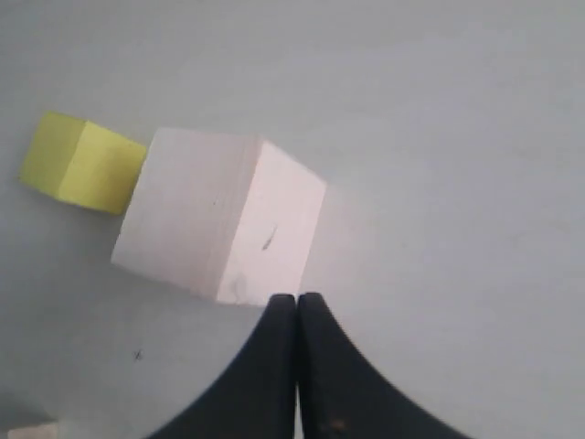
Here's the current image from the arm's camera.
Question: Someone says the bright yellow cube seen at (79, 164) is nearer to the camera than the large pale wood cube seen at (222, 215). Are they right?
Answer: no

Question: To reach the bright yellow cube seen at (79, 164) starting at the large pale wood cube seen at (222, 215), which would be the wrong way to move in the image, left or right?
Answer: right

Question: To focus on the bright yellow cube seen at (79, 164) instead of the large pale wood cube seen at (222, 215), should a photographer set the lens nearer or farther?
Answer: farther

